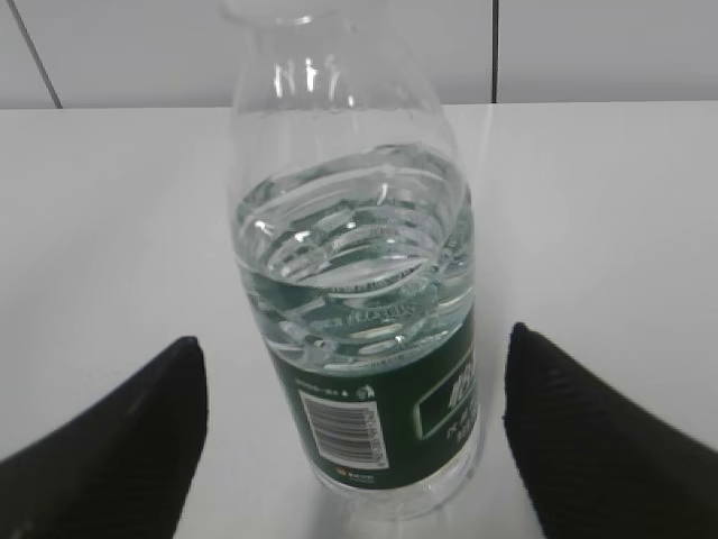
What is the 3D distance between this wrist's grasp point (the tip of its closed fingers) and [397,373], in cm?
1.8

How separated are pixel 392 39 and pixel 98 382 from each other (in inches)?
11.92

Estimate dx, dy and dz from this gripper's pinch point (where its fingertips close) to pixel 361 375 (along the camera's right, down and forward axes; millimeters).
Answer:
(1, 5, 13)

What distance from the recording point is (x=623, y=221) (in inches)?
11.22

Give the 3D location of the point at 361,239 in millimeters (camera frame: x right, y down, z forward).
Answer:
(0, -2, 123)

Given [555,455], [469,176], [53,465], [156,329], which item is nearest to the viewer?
[53,465]

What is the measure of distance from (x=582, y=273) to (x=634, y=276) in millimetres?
22

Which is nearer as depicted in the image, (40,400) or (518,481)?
(518,481)

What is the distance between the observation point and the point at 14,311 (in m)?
0.299

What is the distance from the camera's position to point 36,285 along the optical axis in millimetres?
314

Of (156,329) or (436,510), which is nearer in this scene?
(436,510)

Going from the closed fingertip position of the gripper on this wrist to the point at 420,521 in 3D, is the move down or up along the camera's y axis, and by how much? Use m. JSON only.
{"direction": "down", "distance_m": 0.065}

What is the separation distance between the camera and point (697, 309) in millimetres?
235

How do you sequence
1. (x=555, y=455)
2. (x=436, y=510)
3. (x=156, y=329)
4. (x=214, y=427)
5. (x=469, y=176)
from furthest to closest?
(x=469, y=176) → (x=156, y=329) → (x=214, y=427) → (x=436, y=510) → (x=555, y=455)

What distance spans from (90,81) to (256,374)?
0.394 m

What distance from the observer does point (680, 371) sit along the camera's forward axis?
21.4cm

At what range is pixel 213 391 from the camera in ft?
0.782

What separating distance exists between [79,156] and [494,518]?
15.69 inches

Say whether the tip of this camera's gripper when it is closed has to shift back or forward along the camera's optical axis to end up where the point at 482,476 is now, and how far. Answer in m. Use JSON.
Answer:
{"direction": "forward", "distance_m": 0.072}

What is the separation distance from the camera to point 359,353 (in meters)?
0.130

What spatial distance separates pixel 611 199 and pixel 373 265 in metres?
0.225

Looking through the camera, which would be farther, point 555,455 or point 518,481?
point 518,481

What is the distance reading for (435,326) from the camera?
0.133 metres

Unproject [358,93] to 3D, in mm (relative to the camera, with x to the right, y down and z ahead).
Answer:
(-3, -125, 445)

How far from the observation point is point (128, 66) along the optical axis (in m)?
0.486

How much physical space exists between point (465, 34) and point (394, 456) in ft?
1.061

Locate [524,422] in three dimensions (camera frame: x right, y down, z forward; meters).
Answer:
(0.032, 0.034, 0.109)
